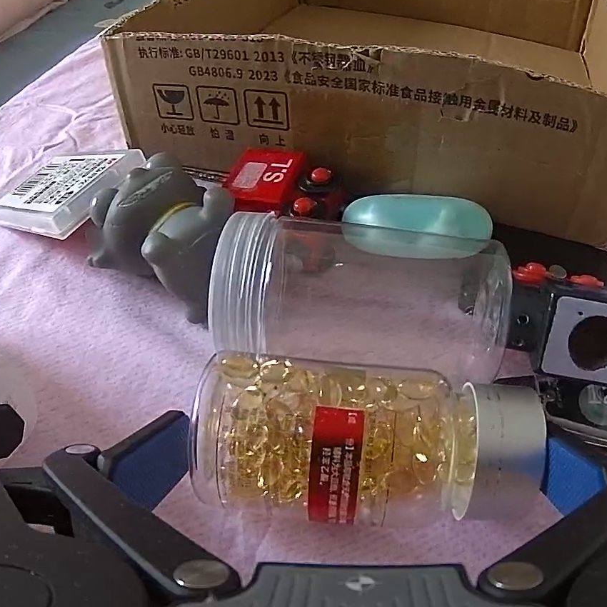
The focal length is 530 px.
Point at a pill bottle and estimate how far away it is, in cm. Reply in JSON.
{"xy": [292, 437], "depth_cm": 12.6}
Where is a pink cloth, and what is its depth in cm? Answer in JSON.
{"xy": [110, 353], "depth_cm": 18.8}
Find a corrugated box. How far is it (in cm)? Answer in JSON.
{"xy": [486, 82], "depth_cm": 18.3}
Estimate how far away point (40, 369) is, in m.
0.180
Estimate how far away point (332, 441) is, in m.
0.125
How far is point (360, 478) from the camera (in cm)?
12.4
